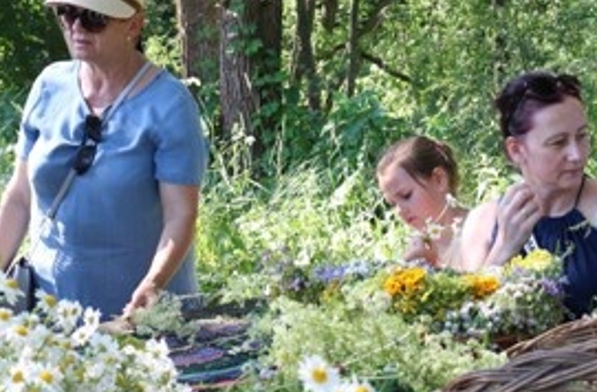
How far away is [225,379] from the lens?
2.85 meters

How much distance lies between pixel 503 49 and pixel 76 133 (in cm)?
1369

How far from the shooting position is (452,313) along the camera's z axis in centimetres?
276

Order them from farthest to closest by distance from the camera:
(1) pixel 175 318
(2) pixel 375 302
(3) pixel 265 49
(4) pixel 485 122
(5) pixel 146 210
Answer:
(4) pixel 485 122
(3) pixel 265 49
(5) pixel 146 210
(1) pixel 175 318
(2) pixel 375 302

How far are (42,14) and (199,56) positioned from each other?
48.5ft

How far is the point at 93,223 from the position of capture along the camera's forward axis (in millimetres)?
3816

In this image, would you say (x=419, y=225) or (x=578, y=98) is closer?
(x=578, y=98)

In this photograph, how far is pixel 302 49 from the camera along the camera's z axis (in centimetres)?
1125

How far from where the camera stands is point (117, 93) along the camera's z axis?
3848 mm

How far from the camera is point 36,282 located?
3.98m

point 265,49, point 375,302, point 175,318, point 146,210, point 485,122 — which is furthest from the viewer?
point 485,122

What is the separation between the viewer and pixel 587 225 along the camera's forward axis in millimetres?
3367

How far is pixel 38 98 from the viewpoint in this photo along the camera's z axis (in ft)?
13.2

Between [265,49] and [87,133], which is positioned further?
[265,49]

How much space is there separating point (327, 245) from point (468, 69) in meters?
11.3

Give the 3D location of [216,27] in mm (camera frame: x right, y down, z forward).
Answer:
(-509, -1057, 9593)

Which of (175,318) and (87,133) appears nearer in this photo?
(175,318)

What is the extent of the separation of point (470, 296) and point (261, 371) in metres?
0.47

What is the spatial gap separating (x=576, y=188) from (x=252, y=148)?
20.2 ft

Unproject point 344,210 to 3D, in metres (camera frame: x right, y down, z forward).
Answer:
(0.26, 0.08, 8.46)

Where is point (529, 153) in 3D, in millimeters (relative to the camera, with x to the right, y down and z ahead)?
(545, -101, 3564)

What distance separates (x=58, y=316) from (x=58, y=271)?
72.7 inches

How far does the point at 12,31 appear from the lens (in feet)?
77.6
